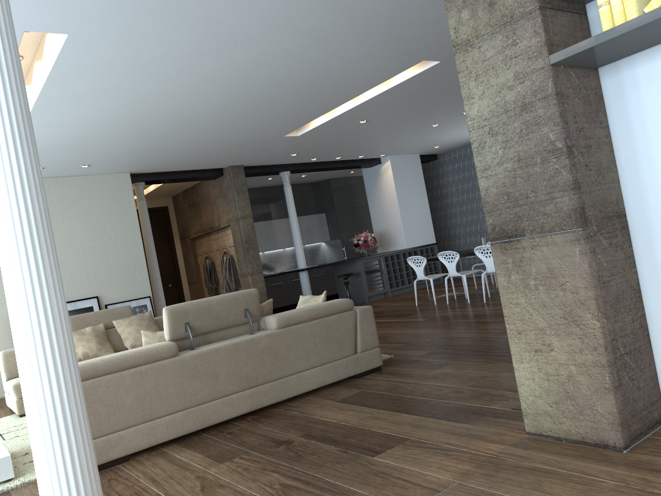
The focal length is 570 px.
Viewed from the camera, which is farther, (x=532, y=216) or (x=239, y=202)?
(x=239, y=202)

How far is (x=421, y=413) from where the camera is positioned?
3.63m

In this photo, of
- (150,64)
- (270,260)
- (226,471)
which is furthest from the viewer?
(270,260)

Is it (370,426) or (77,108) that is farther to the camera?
(77,108)

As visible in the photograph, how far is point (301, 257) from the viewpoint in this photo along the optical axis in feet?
37.3

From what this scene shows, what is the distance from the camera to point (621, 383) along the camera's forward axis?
2561 mm

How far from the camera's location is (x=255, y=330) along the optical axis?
15.4 ft

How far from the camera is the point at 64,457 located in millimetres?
1822

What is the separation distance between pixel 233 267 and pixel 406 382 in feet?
22.1

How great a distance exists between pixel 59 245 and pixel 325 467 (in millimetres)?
6836

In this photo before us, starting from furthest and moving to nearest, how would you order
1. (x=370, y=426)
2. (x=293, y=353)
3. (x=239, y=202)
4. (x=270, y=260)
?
(x=270, y=260)
(x=239, y=202)
(x=293, y=353)
(x=370, y=426)

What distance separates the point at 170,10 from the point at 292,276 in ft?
31.5

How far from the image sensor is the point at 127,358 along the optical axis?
151 inches

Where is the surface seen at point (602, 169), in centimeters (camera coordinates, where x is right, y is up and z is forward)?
(128, 37, 269)

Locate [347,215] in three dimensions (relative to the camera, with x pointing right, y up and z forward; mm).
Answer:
(434, 827, 14517)

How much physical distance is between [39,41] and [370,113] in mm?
4623

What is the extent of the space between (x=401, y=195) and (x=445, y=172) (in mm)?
1724

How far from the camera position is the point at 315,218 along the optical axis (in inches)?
569

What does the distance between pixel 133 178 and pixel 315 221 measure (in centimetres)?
574

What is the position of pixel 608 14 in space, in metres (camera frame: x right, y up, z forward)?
(1.15, 0.96, 2.36)

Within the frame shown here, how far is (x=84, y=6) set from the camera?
12.3ft

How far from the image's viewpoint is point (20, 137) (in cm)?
187

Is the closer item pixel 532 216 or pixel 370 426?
pixel 532 216
